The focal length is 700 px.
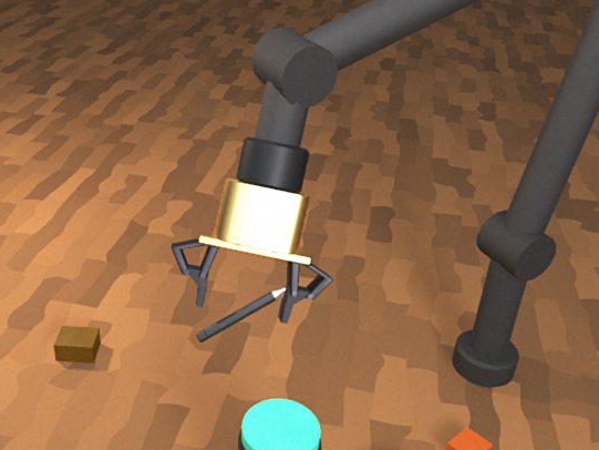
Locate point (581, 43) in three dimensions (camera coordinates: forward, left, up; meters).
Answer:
(0.704, -0.270, 0.174)

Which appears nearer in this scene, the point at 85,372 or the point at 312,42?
the point at 312,42

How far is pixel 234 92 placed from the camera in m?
1.66

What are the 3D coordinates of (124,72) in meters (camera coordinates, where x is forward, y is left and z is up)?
(1.735, 0.439, 0.384)

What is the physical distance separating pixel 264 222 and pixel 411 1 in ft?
0.76

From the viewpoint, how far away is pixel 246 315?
65.2 centimetres

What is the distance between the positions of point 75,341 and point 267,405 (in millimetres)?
334

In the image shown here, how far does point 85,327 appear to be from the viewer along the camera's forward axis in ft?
2.82

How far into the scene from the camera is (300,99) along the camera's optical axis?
24.42 inches

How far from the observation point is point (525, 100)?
1.73 meters

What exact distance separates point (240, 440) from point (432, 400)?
1.051 feet

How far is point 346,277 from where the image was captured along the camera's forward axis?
1.04 metres

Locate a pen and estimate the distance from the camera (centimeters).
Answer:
(238, 315), 65.0 centimeters

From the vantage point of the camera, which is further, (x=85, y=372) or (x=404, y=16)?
(x=85, y=372)

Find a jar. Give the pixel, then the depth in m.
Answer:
(279, 445), 0.571 m

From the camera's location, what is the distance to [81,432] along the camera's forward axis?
74.9cm

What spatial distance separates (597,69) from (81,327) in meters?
0.64

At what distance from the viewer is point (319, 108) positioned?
1.61 metres
